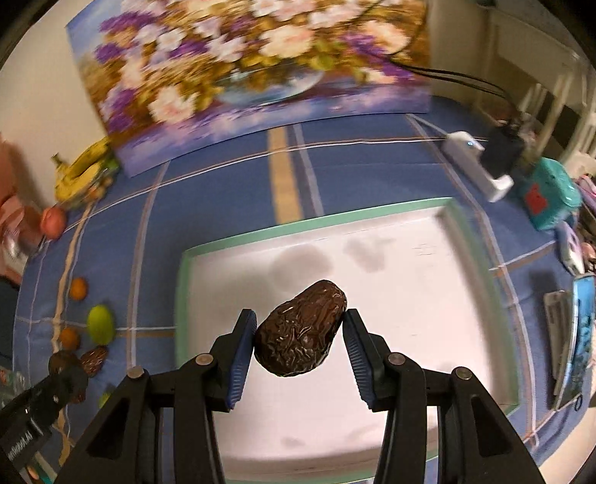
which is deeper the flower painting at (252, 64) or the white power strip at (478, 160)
the flower painting
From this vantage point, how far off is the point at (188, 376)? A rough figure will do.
60 millimetres
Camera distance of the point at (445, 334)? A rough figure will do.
172 millimetres
